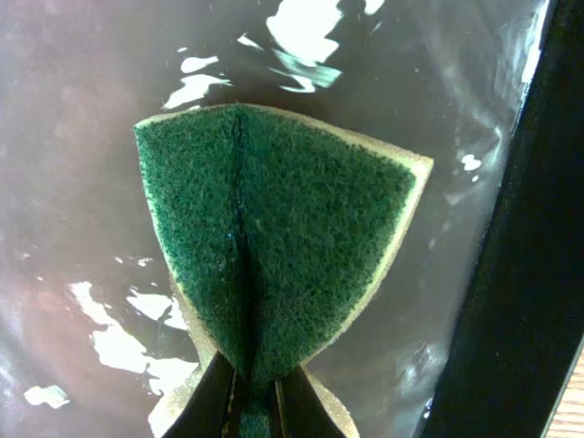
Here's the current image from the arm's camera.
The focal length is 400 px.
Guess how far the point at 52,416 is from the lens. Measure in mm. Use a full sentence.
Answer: From where the picture was taken, the point at 52,416 is about 146 millimeters away.
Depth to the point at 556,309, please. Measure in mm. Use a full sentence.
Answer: Relative to the camera, the point at 556,309 sits at a depth of 109 millimeters.
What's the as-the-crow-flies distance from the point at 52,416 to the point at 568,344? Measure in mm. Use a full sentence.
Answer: From the point at 52,416 to the point at 568,344 it is 174 millimeters.
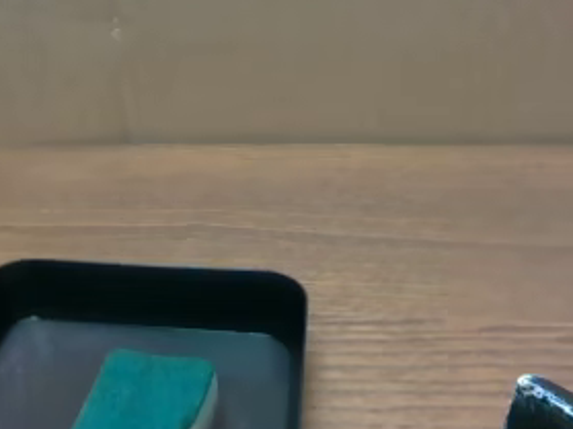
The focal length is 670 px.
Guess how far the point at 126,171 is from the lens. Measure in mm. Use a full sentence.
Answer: From where the picture was taken, the point at 126,171 is about 587 millimeters away.
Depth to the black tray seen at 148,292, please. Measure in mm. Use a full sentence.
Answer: Relative to the camera, the black tray seen at 148,292 sits at a depth of 387 millimeters.
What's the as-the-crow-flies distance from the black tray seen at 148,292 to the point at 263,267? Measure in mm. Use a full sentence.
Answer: From the black tray seen at 148,292 to the point at 263,267 it is 97 millimeters.
